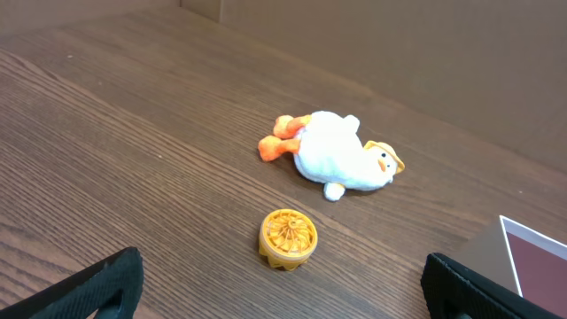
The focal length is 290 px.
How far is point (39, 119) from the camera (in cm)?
30.9
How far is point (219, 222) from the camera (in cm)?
27.1
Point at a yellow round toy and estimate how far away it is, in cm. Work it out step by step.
Location: (288, 233)
Edges: (288, 209), (288, 269)
Apparent size = 269 − 209 = 60 px
True size ≈ 5.3 cm
Depth = focal length × true size ÷ apparent size = 290 × 5.3 ÷ 60 = 25.6 cm
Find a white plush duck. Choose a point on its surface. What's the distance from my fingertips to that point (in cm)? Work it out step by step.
Where the fingertips would meet: pixel (281, 262), depth ≈ 9.5 cm
White plush duck: pixel (339, 164), depth ≈ 30.9 cm
Ahead = object depth − fingertip depth = 30.9 − 9.5 = 21.4 cm
Right of the fingertips ≈ 6.0 cm
Down from the fingertips ≈ -3.0 cm
Distance = √(ahead² + right² + down²) = √(21.4² + 6.0² + (-3.0)²) = 22.4 cm
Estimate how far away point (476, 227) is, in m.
0.358
